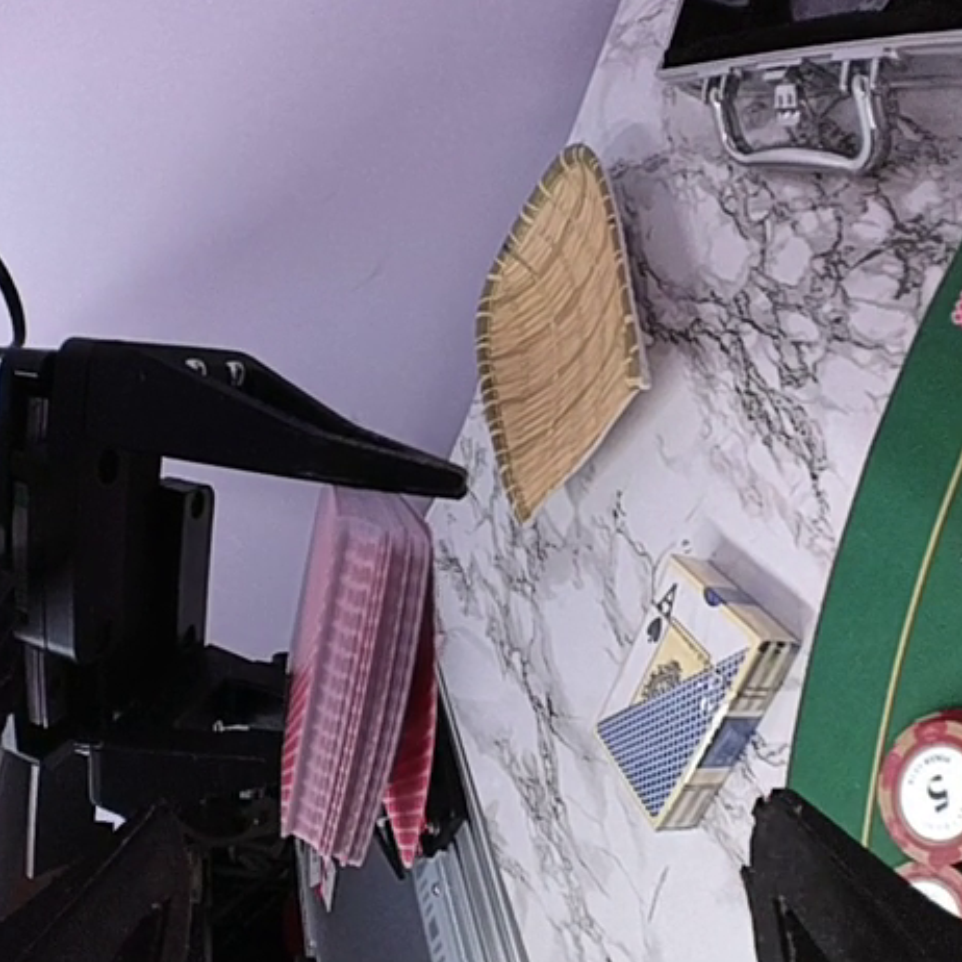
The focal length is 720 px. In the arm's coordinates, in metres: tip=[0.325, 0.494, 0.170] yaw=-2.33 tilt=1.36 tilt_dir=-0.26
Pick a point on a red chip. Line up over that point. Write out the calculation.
Red chip: at (946, 775)
Where the gripper would land: (471, 847)
Error right in the picture ≈ -0.005 m, after correcting for the viewing angle (in raw pixels, the point is right of the landing spot)
Error up in the picture ≈ 0.008 m
Picture right, in the arm's axes = (cos(yaw), sin(yaw)) = (cos(-2.33), sin(-2.33)) = (-0.688, -0.725)
Picture up, in the arm's axes = (-sin(yaw), cos(yaw)) = (0.725, -0.688)
Move = error right × picture right + error up × picture up = -0.005 × (-0.688, -0.725) + 0.008 × (0.725, -0.688) = (0.009, -0.002) m
Target = tip + move = (0.325, 0.494) + (0.009, -0.002) = (0.334, 0.492) m
Length of the move = √(0.009² + (-0.002)²) = 0.009 m
Lined up before the move (within 0.02 m)? 0.009 < 0.02, so yes
